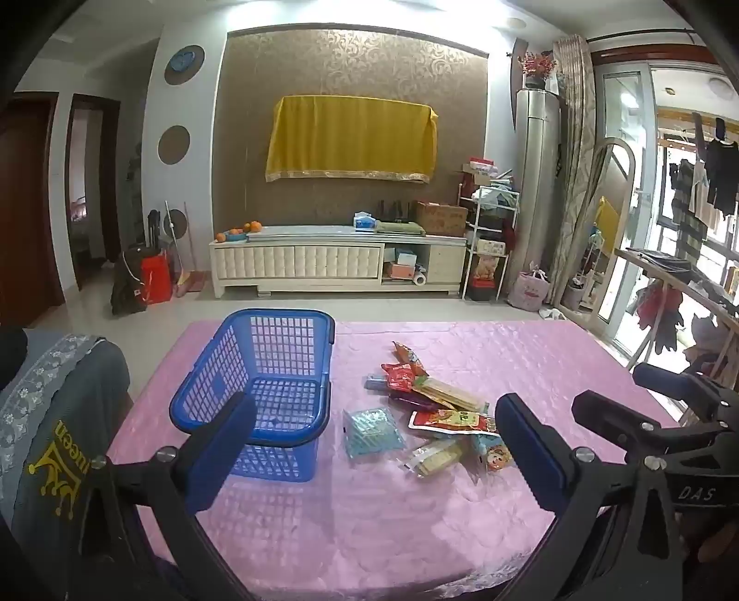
Between the point at (x=497, y=279) and the point at (x=359, y=445), the one more in the foreground is the point at (x=359, y=445).
Relative to the camera, the point at (x=135, y=287) sits at a depth of 1.37 m.
Given the point at (x=449, y=182) and the point at (x=233, y=146), the farther one from the lens is the point at (x=449, y=182).
In camera coordinates, the point at (x=328, y=303) has a depth of 1.72 m.
